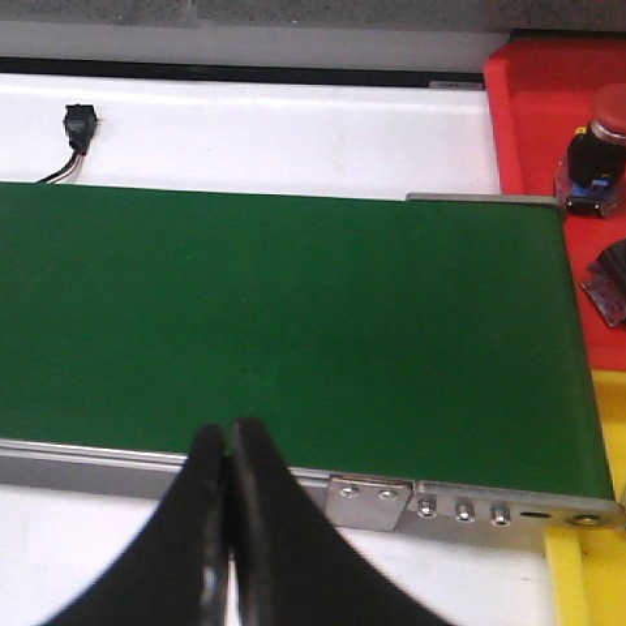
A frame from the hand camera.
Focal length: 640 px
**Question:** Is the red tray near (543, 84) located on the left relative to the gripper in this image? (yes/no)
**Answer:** no

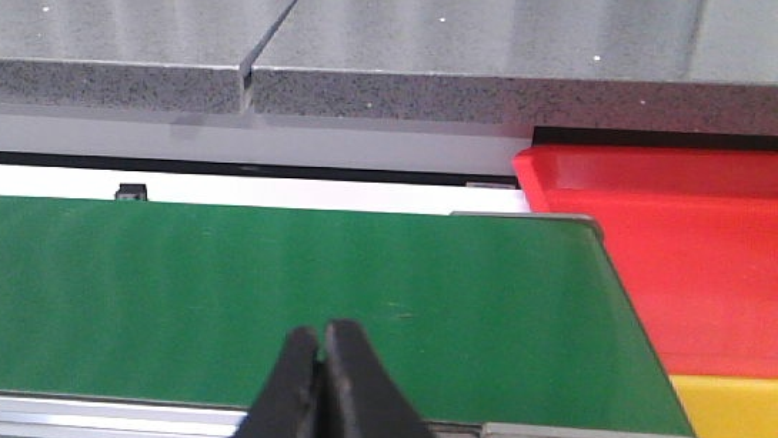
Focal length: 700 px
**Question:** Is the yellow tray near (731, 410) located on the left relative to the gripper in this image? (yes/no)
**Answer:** no

